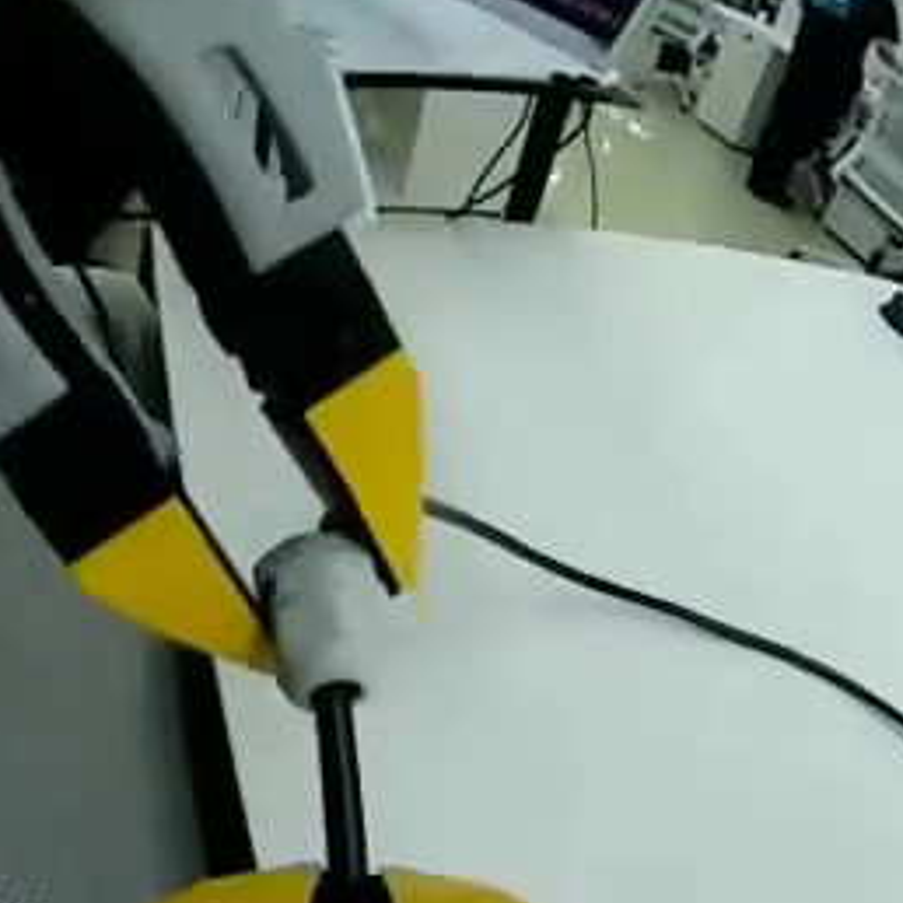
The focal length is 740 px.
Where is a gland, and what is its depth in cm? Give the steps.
Position in the image: (320, 610)
Edges: (313, 534), (349, 698)
Size in pixels = sqrt((349 - 313)**2 + (698 - 534)**2) = 168 px
True size ~ 2.9 cm
Distance = focal length * true size / size in pixels = 740 * 2.9 / 168 = 12.8 cm
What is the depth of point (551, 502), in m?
0.37
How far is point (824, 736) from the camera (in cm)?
31.4
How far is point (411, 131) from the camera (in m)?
1.74
